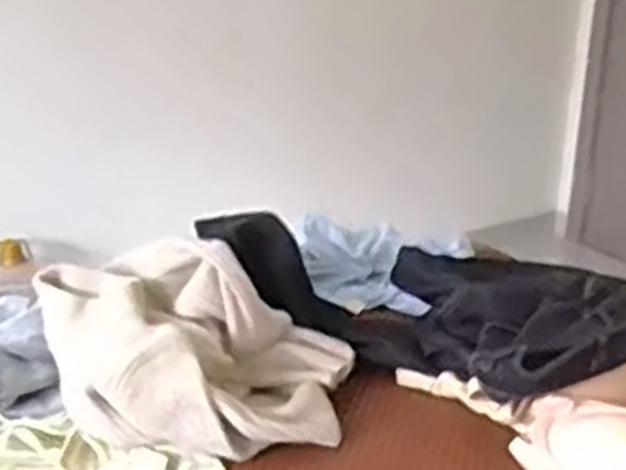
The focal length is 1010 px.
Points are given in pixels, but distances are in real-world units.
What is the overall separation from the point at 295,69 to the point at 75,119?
26.17 inches

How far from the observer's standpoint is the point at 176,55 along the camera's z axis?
2159mm

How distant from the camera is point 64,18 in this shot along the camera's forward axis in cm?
182.6

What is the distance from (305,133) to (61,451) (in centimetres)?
169.3

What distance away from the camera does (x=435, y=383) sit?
4.050 ft

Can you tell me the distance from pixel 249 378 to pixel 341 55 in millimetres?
1571

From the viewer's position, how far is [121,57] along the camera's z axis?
2.02 meters

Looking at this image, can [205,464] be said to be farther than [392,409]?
No

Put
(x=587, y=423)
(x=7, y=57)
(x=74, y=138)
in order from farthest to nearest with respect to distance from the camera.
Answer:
(x=74, y=138) → (x=7, y=57) → (x=587, y=423)

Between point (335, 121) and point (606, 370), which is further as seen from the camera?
point (335, 121)

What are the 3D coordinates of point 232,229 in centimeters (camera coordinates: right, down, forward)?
(-10.7, -0.7, 135.2)

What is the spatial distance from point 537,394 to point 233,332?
35.6 cm

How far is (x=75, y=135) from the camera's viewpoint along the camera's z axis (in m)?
2.09

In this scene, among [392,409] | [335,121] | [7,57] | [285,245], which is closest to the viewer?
[392,409]

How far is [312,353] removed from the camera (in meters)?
1.21

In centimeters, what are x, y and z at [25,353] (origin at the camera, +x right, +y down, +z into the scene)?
(-32.3, 13.4, 114.5)

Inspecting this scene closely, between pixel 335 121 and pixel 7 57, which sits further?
pixel 335 121

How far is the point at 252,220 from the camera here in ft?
4.46

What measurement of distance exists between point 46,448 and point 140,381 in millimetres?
135

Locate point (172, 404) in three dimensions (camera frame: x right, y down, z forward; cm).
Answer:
(-14.7, 17.9, 106.3)

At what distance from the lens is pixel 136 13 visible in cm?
197.1

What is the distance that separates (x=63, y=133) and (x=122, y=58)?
7.78 inches

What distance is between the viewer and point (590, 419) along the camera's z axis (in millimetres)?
1090
